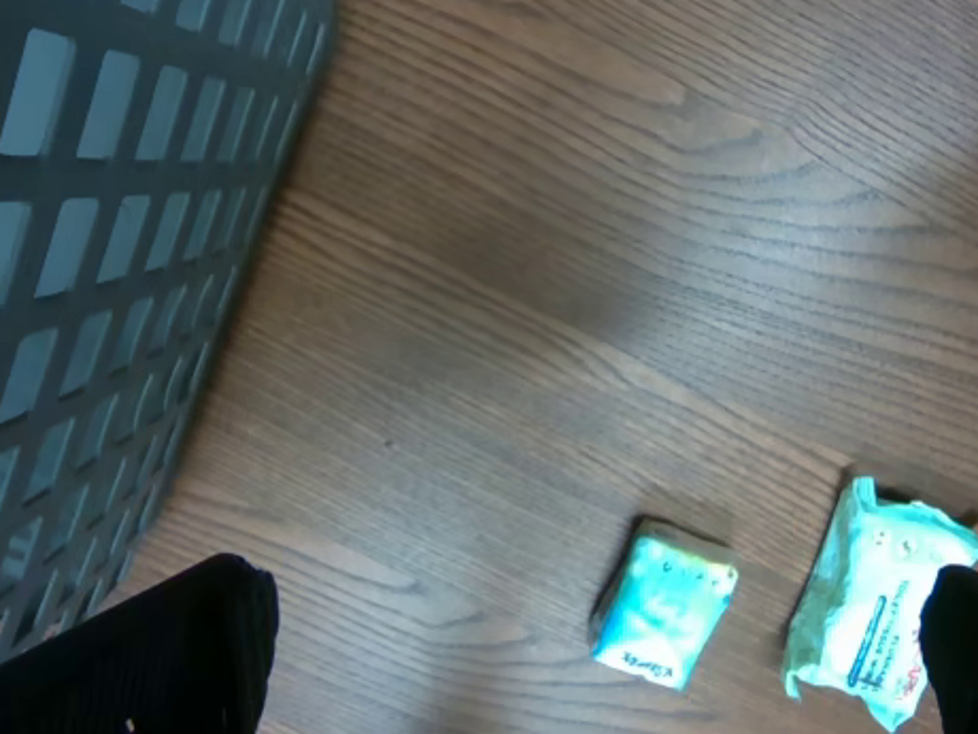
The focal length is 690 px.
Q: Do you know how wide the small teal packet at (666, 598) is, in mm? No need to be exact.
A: 54 mm
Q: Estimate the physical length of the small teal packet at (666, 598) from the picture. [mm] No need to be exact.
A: 76 mm
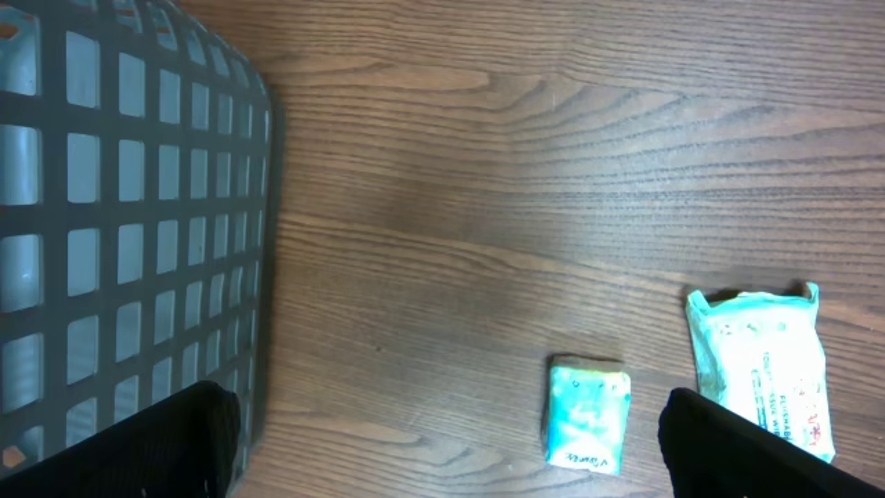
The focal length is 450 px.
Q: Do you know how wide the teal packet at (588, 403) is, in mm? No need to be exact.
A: 53 mm
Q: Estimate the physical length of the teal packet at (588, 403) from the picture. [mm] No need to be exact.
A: 76 mm
